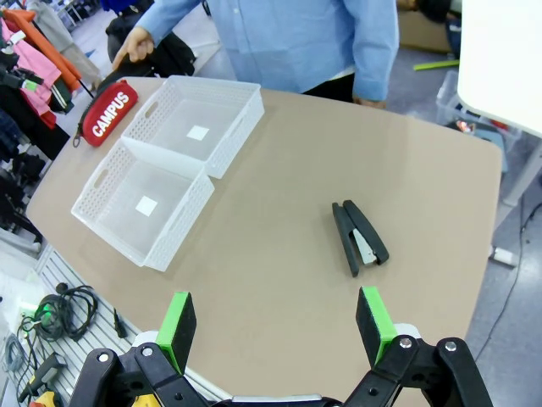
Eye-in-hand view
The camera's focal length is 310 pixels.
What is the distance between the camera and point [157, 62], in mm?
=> 2010 millimetres.
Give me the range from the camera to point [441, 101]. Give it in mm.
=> 1543 millimetres.
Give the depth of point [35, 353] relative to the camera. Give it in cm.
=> 68.0 centimetres.
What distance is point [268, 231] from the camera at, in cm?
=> 53.2 centimetres.
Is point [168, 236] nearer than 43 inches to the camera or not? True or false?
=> True.
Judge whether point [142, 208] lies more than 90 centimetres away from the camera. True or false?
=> False.
